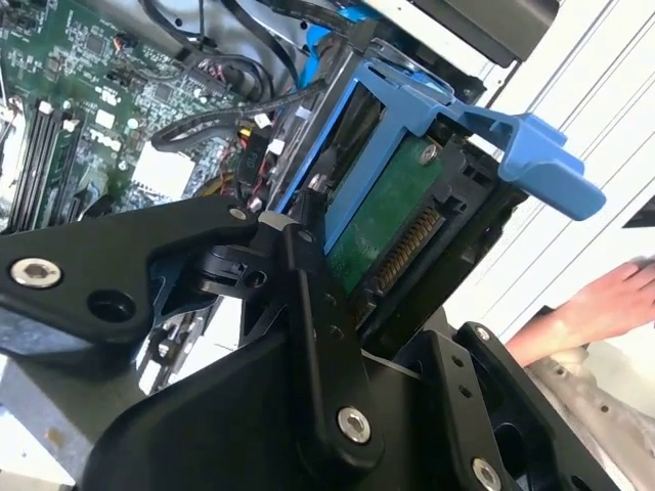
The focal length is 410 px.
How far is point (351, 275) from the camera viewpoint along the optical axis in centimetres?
11.8

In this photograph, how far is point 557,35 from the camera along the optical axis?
1.095 ft

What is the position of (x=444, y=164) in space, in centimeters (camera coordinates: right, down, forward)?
(3.0, -2.0, 10.1)

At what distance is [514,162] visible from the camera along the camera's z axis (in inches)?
3.28

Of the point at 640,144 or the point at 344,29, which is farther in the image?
the point at 640,144

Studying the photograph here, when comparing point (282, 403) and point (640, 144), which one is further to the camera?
point (640, 144)

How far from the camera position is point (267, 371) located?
7.5 cm

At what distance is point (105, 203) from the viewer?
363 mm

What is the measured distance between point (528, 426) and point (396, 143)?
85mm

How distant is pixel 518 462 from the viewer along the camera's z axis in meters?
0.09

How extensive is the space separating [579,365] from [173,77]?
69.9 centimetres

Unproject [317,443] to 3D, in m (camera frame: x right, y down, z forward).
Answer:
(-0.001, 0.030, 0.061)

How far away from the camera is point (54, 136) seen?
335mm

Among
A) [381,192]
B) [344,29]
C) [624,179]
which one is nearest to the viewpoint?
[381,192]

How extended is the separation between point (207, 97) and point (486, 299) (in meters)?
0.36

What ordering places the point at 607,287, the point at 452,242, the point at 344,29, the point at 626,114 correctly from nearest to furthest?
the point at 452,242
the point at 344,29
the point at 626,114
the point at 607,287

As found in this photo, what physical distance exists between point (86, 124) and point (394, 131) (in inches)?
12.88

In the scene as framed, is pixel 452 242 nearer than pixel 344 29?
Yes

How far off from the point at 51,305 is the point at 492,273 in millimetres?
446

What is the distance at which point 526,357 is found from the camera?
0.61 metres

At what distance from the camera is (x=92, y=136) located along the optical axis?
35.5 cm

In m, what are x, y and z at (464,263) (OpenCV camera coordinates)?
(0.034, 0.005, 0.100)

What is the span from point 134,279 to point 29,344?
0.02 metres
